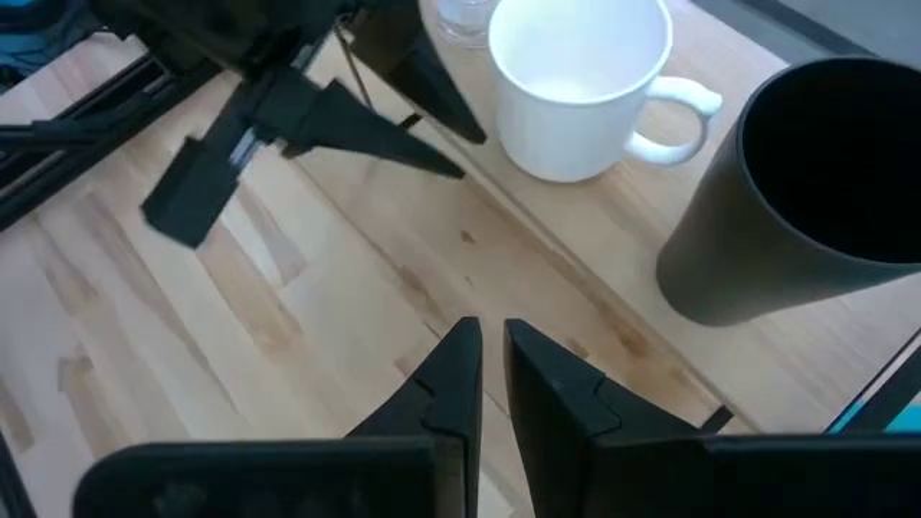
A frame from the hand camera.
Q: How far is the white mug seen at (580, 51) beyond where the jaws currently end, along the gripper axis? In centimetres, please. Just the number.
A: 19.6
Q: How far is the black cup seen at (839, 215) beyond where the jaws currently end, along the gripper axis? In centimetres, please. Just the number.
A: 9.5
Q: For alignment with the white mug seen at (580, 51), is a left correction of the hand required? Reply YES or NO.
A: NO
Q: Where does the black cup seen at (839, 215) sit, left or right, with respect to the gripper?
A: right
